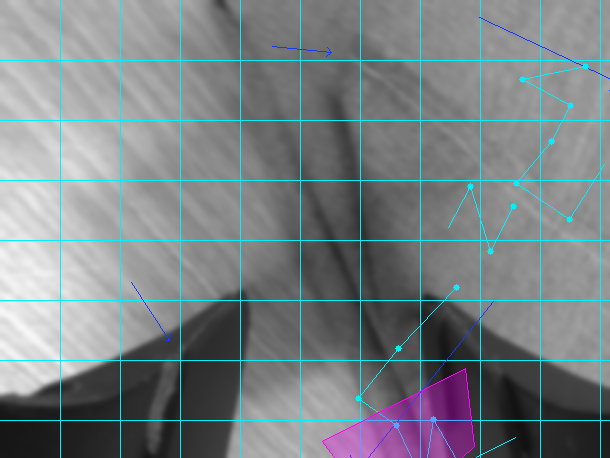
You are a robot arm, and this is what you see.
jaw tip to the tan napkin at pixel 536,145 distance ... 9.6 cm
